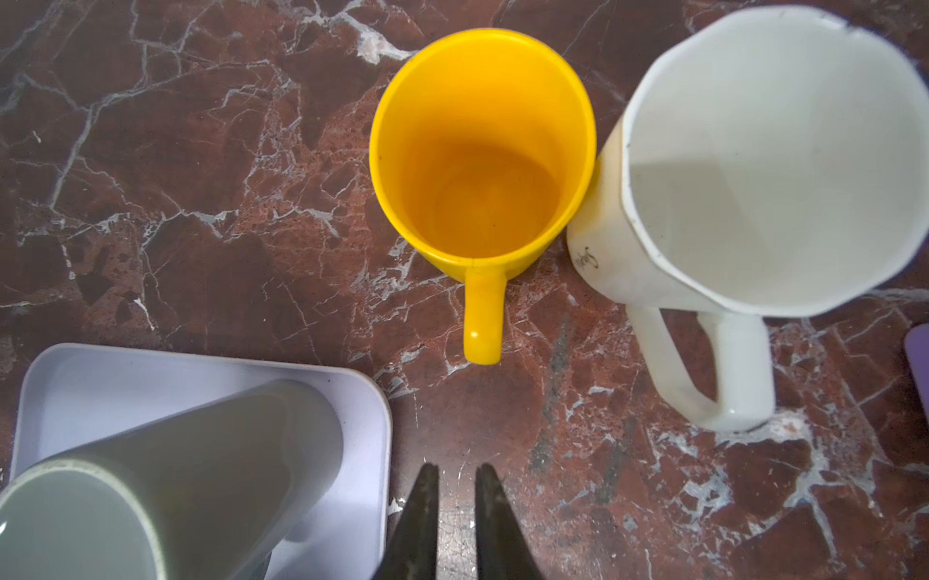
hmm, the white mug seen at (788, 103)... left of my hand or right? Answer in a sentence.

With the gripper as reference, the white mug seen at (788, 103) sits to the right.

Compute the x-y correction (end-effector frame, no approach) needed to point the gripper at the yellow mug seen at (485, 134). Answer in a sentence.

Along its own axes, the gripper should go toward the yellow mug seen at (485, 134) by 2.0 centimetres right and 8.0 centimetres up.

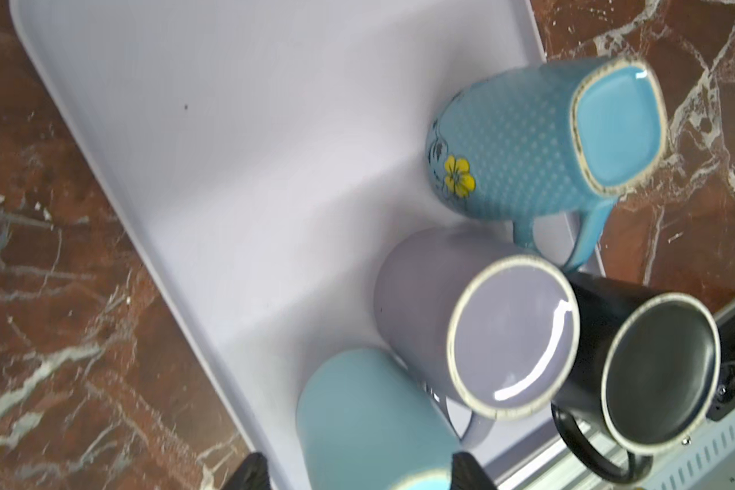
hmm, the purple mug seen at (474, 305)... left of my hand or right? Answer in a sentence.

With the gripper as reference, the purple mug seen at (474, 305) sits to the right.

